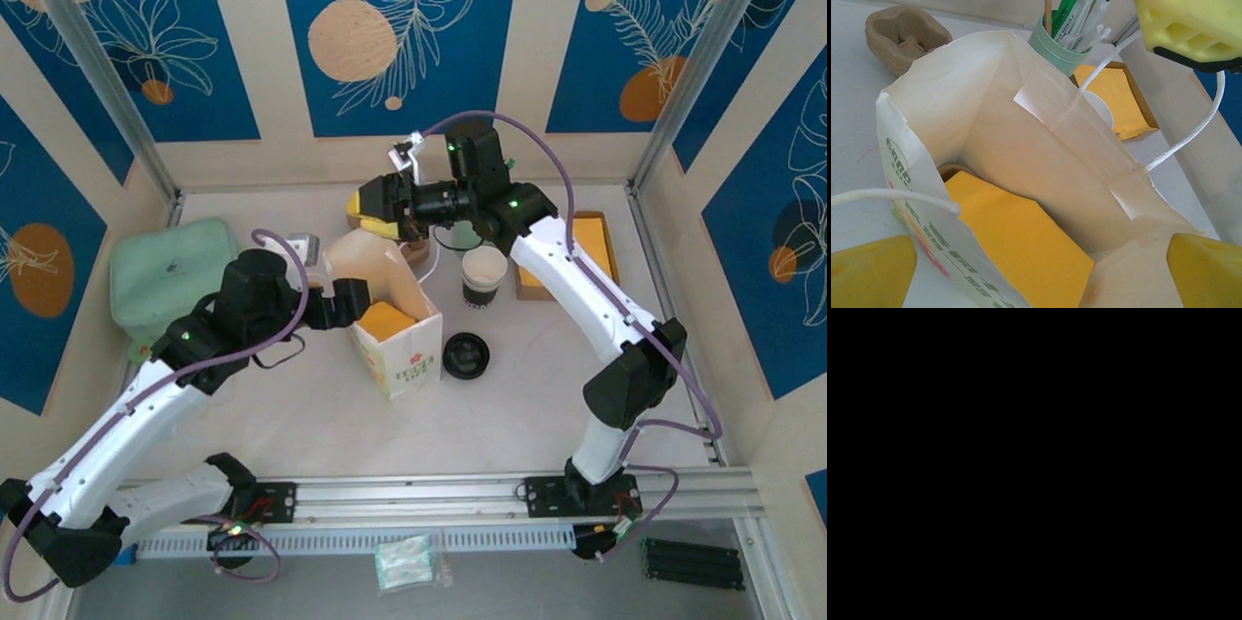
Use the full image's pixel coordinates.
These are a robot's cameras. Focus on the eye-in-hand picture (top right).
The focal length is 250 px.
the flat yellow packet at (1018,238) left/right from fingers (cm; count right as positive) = -2
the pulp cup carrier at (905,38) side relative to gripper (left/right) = left
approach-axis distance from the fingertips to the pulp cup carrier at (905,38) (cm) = 38
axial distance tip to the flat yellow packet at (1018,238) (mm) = 142
